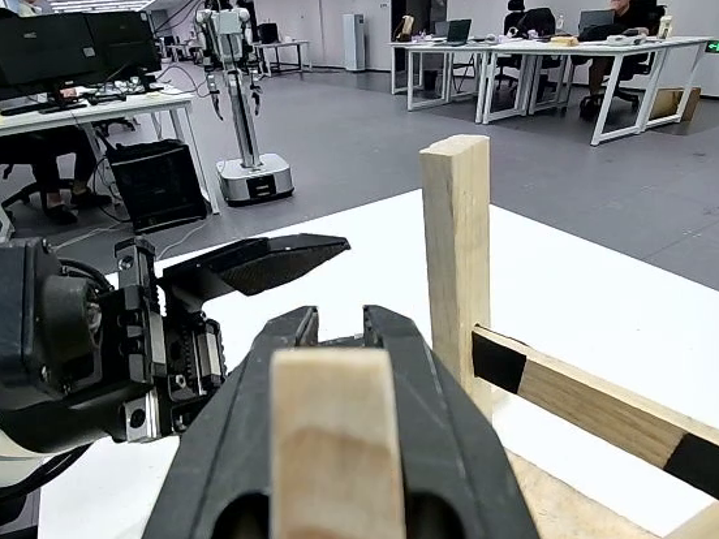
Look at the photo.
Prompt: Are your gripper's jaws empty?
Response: No, they hold a wooden piece.

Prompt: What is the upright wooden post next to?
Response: The upright post is next to a horizontal wooden bar with black bands, which meets its side.

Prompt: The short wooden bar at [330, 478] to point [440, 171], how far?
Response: 15.4 centimeters

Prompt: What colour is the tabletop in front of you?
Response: The tabletop is white.

